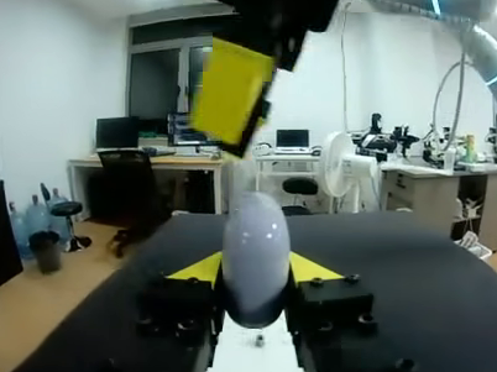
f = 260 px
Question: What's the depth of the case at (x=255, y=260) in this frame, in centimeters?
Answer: 8.5 centimeters or so.

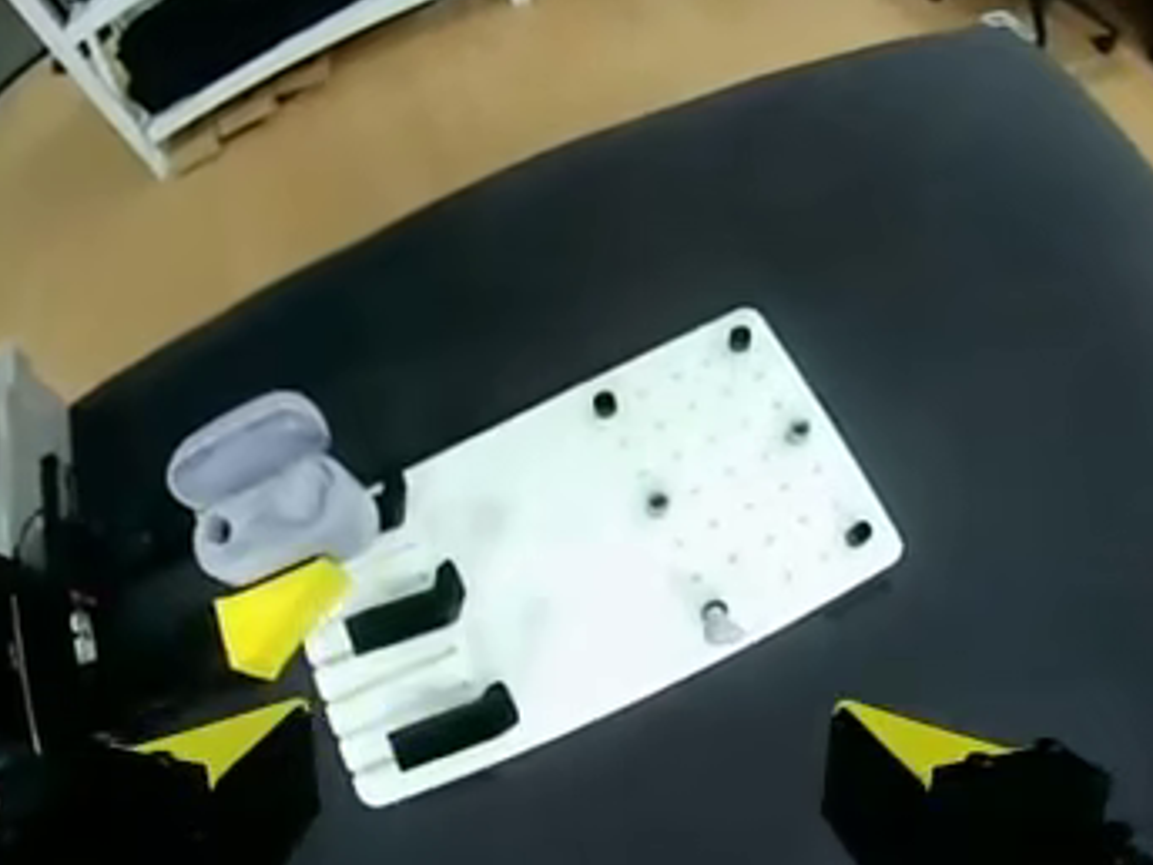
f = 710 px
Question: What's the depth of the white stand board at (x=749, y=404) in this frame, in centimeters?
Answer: 36.2 centimeters or so.

